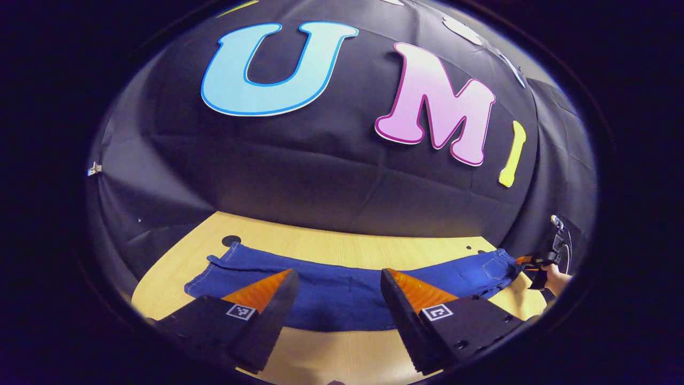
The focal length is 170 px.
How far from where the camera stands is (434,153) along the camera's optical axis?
0.355m

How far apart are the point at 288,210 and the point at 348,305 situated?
0.301 meters

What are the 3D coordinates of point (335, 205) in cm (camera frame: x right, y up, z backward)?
(-1.4, -2.8, -43.1)

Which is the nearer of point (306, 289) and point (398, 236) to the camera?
point (306, 289)

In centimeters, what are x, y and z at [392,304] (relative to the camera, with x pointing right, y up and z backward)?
(3.9, -9.5, -10.2)

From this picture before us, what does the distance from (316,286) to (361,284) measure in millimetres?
92

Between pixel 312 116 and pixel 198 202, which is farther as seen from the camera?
pixel 198 202

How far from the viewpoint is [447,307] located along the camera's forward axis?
6.3 cm

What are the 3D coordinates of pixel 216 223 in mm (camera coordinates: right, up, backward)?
(-379, -95, -412)

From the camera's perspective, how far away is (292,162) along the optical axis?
0.353m

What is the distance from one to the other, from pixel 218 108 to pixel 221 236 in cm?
36.3

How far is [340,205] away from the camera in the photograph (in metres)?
0.432

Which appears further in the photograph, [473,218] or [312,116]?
[473,218]

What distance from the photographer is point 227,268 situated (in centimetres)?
27.6

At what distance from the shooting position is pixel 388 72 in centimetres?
25.3

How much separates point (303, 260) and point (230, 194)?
28.6 centimetres

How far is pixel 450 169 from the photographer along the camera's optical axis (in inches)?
14.95

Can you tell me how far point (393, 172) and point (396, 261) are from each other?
0.870ft

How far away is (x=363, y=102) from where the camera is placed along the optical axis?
0.292 m

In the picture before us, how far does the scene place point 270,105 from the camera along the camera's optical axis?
27.2cm

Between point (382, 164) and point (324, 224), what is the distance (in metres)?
0.244
